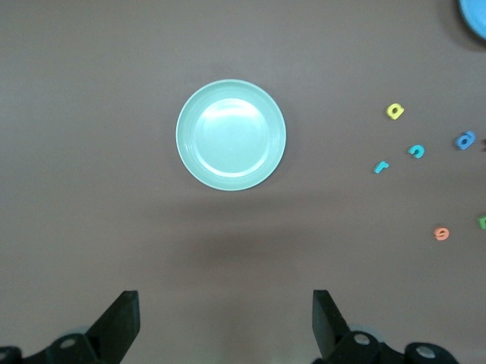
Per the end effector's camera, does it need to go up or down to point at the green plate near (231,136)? up
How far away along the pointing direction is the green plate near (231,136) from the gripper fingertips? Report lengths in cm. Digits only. 39.5
